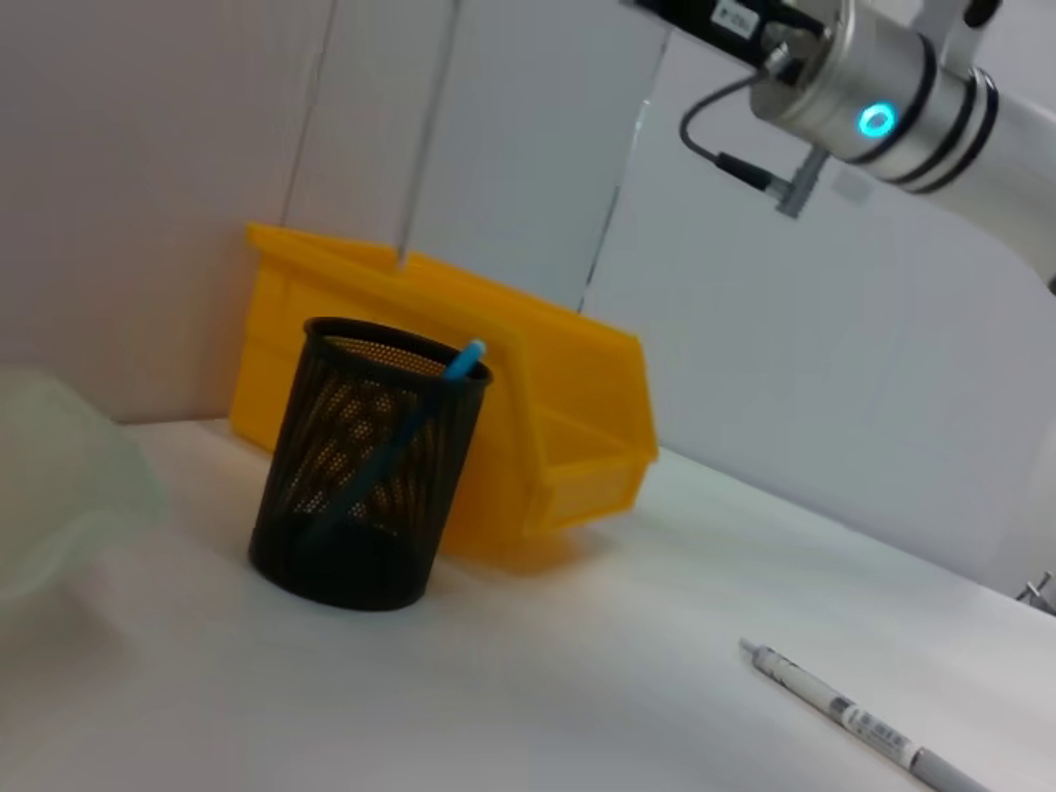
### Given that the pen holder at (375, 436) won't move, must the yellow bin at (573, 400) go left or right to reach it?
Left.

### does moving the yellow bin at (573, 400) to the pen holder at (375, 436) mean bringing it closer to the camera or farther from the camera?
Closer.

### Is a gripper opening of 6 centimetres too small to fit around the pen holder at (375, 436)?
Yep.

